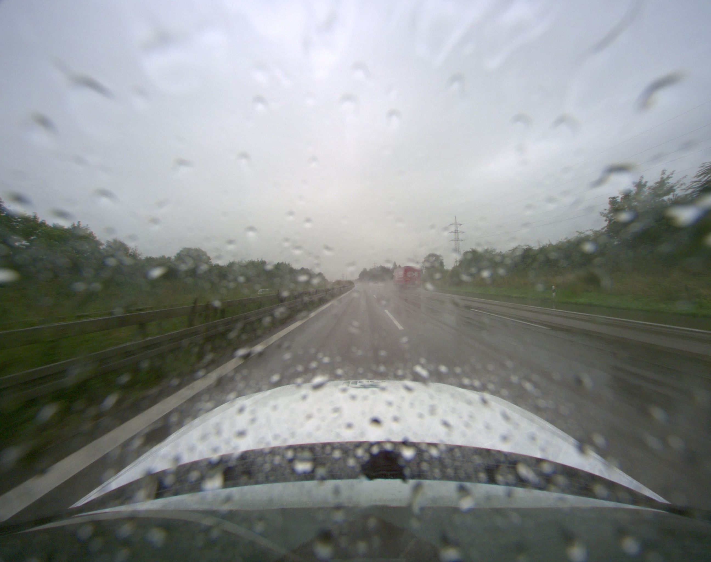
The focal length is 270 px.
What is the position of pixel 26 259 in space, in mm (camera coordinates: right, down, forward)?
(-33494, -1993, 26687)

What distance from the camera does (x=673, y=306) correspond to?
1236 cm

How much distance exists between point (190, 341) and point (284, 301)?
769 cm

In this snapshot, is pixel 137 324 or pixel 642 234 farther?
pixel 642 234

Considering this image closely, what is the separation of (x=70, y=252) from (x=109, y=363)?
3621 centimetres

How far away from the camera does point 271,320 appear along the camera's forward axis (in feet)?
33.7

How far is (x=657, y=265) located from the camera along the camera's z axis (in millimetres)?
17251

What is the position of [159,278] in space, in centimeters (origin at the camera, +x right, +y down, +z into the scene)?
(-2917, -18, 3857)

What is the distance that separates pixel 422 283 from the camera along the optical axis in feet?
139

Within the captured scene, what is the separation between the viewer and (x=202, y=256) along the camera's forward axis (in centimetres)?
5698

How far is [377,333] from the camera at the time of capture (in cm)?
806

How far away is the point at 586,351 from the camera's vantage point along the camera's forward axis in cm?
553

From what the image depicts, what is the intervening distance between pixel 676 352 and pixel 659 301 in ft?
42.2

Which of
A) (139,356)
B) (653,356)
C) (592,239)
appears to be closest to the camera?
(139,356)

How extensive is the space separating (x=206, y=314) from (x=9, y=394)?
3.99 m

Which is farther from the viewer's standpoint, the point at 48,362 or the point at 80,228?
the point at 80,228

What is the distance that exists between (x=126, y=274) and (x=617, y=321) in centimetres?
4664

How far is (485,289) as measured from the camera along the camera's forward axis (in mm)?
34442

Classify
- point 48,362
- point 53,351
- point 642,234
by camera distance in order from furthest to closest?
1. point 642,234
2. point 53,351
3. point 48,362

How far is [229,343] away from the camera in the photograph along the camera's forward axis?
6422mm

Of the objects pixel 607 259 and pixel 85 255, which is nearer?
pixel 607 259

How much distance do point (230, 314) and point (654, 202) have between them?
2877cm

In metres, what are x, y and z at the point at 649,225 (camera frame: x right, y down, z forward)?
(20.44, -3.77, 18.80)
